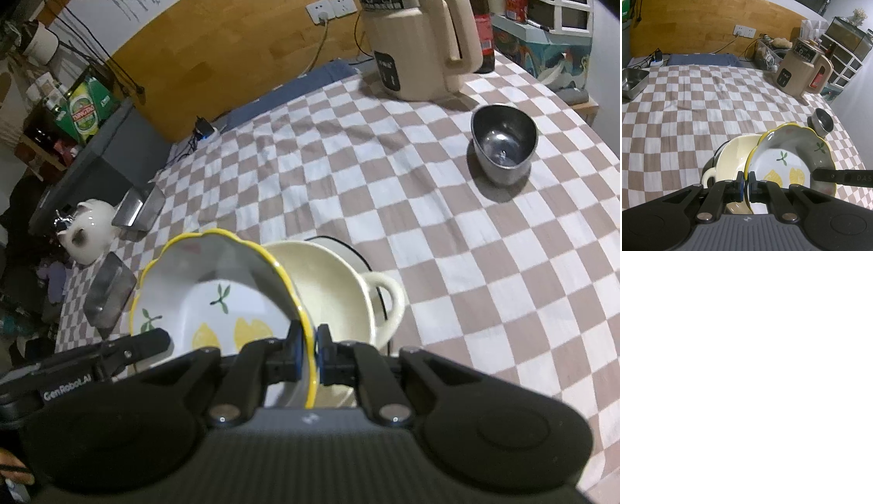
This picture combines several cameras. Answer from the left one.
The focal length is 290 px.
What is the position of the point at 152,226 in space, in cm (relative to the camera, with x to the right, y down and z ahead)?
(-31.5, -7.4, 51.5)

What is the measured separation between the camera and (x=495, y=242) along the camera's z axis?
9.70 inches

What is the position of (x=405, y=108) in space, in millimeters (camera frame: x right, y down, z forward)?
(148, -240, 380)

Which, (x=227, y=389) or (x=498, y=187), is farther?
(x=498, y=187)

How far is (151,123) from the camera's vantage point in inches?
40.44

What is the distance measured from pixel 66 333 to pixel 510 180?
36.05 inches

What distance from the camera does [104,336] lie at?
441mm

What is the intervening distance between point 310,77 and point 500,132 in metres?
0.83

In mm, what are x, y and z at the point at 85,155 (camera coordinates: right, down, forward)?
(-761, -370, 708)

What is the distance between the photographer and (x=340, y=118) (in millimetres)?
422

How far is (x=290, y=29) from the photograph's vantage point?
2.642 feet

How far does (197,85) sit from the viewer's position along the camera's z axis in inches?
37.07

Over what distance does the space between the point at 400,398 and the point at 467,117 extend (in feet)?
1.34

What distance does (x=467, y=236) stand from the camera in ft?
0.86

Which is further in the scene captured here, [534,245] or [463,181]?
[463,181]

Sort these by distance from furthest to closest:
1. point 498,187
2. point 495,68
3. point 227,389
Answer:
point 495,68
point 498,187
point 227,389

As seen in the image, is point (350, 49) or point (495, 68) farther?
point (350, 49)

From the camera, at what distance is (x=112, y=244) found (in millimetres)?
574

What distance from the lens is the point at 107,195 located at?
87.1 cm

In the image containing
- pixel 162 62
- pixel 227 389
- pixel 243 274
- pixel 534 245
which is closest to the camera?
pixel 227 389

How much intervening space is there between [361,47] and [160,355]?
119.8 centimetres

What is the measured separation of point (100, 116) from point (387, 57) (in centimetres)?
104.0

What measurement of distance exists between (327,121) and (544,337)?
426 mm
